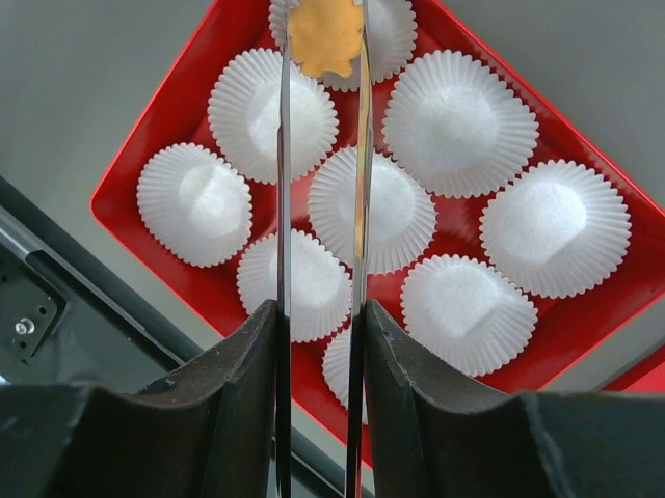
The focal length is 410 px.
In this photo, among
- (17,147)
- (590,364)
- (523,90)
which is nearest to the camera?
(523,90)

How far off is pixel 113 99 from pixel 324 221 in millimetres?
173

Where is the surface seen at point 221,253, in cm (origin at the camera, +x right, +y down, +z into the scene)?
(-6.9, 0.1, 25.4)

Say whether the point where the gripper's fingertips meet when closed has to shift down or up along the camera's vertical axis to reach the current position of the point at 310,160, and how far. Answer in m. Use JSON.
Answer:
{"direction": "up", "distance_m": 0.073}

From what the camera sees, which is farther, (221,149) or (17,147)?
(17,147)

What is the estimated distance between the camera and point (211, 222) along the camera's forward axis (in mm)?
262

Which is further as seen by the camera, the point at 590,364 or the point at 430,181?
the point at 590,364

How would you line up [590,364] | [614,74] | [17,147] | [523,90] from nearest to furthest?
1. [523,90]
2. [614,74]
3. [590,364]
4. [17,147]

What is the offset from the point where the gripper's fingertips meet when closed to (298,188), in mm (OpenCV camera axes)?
(-17, -60, 102)

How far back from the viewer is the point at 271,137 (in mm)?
246

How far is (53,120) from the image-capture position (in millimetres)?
290

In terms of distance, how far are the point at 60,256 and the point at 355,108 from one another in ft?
0.846

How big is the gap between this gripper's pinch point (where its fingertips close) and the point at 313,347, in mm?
131

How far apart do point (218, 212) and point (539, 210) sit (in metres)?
0.192

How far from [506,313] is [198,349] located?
22.2 cm

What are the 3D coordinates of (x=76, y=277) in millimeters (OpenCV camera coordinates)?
(-204, 20, 321)

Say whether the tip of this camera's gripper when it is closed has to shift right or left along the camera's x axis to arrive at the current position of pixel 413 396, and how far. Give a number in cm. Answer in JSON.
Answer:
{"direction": "right", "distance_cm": 1.7}

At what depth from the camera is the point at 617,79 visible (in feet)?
0.721

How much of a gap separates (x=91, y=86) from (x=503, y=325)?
31.3 centimetres

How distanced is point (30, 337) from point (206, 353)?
1.071 feet

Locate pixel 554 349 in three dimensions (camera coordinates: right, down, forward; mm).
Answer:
(119, 52, 216)

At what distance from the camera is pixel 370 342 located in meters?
0.101

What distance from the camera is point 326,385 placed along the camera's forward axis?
262 mm

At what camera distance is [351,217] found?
24.5cm

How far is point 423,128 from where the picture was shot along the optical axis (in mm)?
228

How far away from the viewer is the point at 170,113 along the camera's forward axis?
229mm
